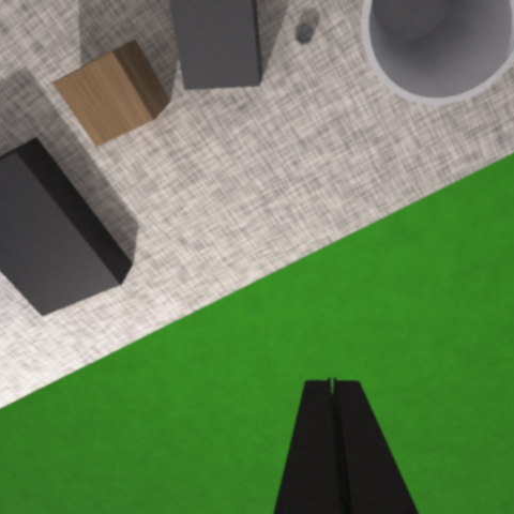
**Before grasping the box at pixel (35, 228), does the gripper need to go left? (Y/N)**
Y.

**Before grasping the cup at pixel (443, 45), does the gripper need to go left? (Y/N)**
N.

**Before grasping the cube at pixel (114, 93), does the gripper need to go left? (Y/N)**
Y.

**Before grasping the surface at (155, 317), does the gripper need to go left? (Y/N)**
Y.

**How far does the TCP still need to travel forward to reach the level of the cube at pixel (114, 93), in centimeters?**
18.6

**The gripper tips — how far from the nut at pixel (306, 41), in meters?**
0.223

